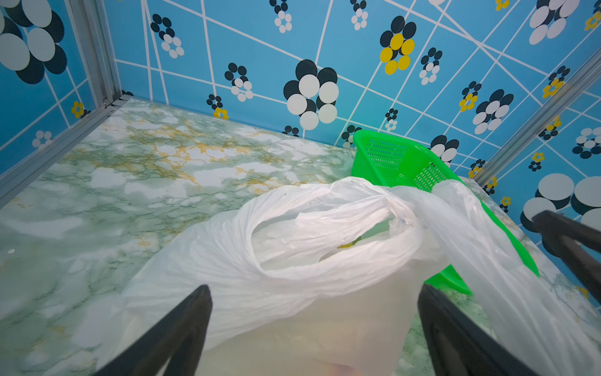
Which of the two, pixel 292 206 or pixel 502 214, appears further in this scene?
pixel 502 214

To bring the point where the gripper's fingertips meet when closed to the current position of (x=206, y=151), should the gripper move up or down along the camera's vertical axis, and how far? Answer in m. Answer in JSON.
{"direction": "up", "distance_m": 0.096}

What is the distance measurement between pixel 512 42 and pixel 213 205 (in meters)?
0.799

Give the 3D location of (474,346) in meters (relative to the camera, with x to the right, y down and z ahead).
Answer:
(0.048, 0.048, 0.063)

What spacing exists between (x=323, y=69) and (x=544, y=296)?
1.738 feet

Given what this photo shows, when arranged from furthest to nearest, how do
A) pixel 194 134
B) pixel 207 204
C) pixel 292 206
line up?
pixel 194 134 > pixel 207 204 > pixel 292 206

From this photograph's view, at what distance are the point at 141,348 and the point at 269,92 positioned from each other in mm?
551

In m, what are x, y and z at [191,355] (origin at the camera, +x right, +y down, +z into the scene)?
(-0.048, 0.066, 0.082)

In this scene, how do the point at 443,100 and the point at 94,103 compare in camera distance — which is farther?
the point at 443,100

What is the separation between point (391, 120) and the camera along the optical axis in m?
0.644

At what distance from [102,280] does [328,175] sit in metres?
0.407

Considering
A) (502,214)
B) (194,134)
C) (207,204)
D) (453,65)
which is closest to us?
(207,204)

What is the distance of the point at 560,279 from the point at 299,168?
703 mm

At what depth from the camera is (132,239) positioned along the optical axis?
27.4cm

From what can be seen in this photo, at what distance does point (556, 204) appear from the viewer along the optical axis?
0.627m

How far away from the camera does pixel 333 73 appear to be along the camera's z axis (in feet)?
1.776

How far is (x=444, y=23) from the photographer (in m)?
0.502

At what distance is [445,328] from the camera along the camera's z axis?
3.01 inches

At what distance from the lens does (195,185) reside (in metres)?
0.365

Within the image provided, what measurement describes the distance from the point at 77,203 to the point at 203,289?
33.3cm

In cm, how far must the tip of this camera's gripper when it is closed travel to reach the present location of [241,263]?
5.0

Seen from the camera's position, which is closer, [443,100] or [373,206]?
[373,206]

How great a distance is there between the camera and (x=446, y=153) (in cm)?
74.7

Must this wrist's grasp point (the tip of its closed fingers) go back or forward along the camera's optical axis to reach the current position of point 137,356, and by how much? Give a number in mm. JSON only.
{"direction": "back", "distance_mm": 36}

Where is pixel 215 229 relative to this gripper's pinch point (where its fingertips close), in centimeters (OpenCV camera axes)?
(-6.1, -1.9, 3.8)

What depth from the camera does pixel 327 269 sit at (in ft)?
0.437

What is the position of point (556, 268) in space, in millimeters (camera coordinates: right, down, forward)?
(645, 235, 557)
